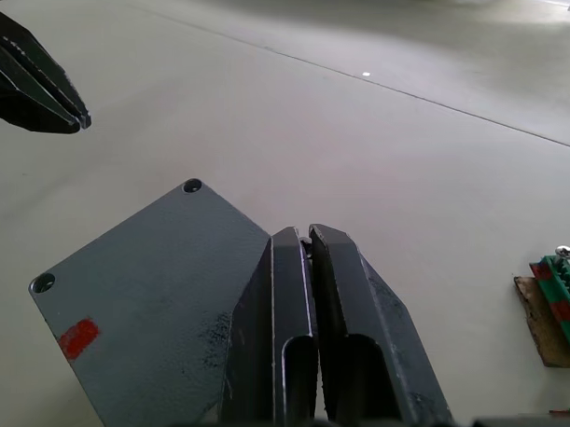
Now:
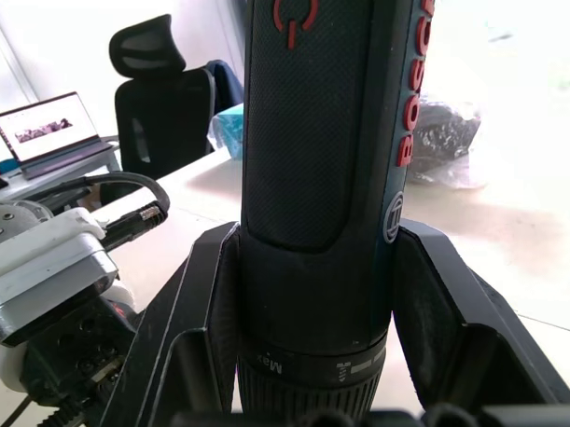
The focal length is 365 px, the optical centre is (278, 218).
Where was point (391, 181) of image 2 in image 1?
moved
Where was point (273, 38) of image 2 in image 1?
moved
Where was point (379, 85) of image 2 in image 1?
moved
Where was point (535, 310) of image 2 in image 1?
[527, 122]
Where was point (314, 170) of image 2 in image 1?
out of view
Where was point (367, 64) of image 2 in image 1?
moved
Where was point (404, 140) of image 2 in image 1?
out of view
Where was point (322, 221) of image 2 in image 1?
out of view
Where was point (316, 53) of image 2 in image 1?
moved
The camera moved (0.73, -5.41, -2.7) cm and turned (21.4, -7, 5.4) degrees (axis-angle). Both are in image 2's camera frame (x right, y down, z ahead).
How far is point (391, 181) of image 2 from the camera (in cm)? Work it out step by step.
Match in image 1: it moved, so can't triangulate
Estimated depth ~ 6.9 cm
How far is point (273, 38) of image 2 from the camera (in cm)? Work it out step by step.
Match in image 1: it moved, so can't triangulate
Estimated depth ~ 6.3 cm
